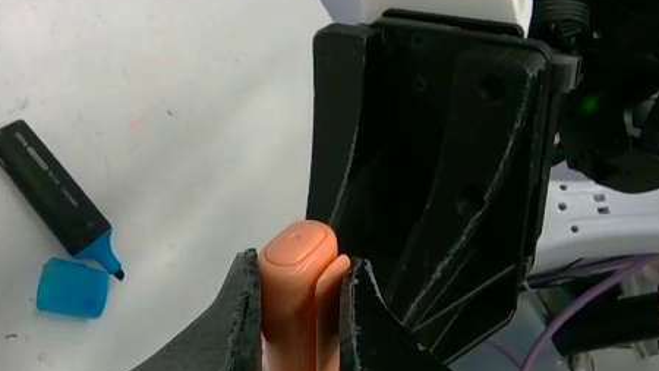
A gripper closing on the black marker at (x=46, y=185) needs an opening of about 24 mm.
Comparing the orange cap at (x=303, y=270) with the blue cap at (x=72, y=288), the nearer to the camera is the orange cap.
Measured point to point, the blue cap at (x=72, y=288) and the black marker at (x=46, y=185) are 54 mm apart.
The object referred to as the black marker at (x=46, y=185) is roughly 98 mm long.
